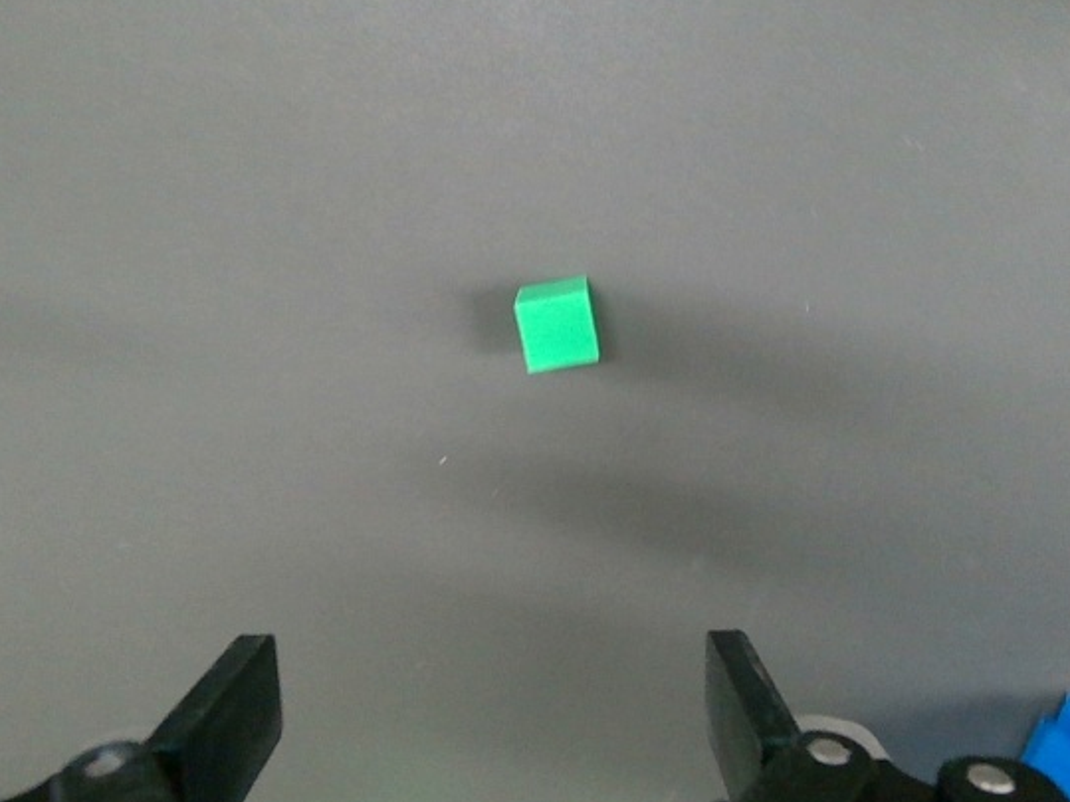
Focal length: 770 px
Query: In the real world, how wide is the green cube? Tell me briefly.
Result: A gripper closing on the green cube needs an opening of about 0.035 m.
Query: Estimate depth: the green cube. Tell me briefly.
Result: From where the picture was taken, the green cube is about 0.369 m away.
